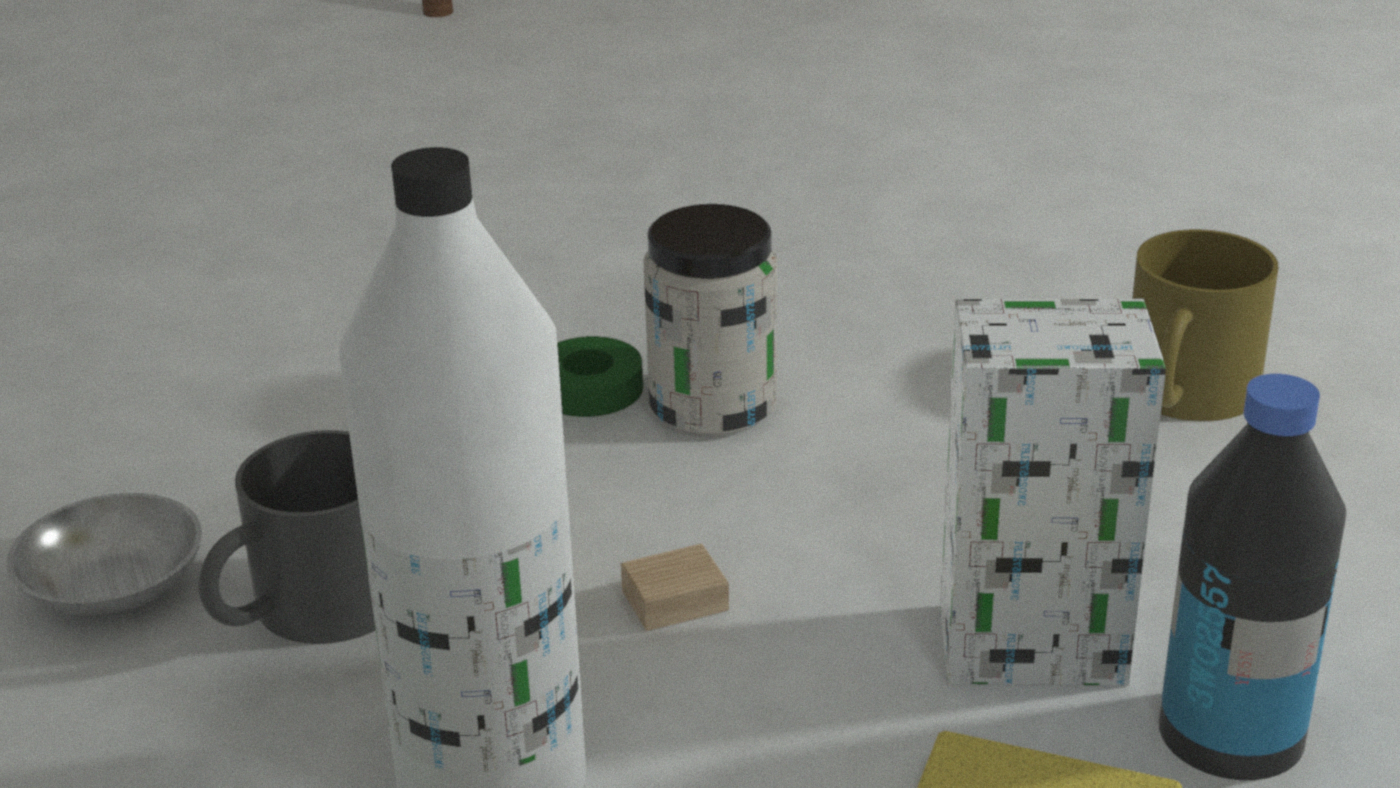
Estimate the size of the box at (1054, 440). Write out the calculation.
True size ≈ 19.1 cm
Edge pixels: (1042, 684), (1062, 299)
Size in the image = √((1062 − 1042)² + (684 − 299)²) = 386 px
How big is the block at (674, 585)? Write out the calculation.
True size ≈ 5.1 cm
Edge pixels: (627, 598), (722, 574)
Size in the image = √((722 − 627)² + (598 − 574)²) = 98 px
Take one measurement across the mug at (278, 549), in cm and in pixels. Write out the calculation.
True size ≈ 10.2 cm
Edge pixels: (265, 445), (291, 640)
Size in the image = √((291 − 265)² + (640 − 445)²) = 197 px
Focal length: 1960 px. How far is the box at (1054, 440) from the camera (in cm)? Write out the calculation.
Depth = focal length × true size ÷ size in the image = 1960 × 19.1 ÷ 386 = 97.0 cm
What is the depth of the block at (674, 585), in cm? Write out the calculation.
Depth = focal length × true size ÷ size in the image = 1960 × 5.1 ÷ 98 = 102.0 cm
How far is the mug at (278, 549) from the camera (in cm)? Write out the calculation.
Depth = focal length × true size ÷ size in the image = 1960 × 10.2 ÷ 197 = 101.5 cm
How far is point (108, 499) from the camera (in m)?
1.075
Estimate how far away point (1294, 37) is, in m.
1.702
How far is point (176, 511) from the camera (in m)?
1.067
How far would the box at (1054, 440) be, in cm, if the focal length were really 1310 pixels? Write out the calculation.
Depth = focal length × true size ÷ size in the image = 1310 × 19.1 ÷ 386 = 64.8 cm
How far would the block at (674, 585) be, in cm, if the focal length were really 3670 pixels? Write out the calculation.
Depth = focal length × true size ÷ size in the image = 3670 × 5.1 ÷ 98 = 191.0 cm
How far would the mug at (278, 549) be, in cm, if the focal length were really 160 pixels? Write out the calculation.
Depth = focal length × true size ÷ size in the image = 160 × 10.2 ÷ 197 = 8.3 cm
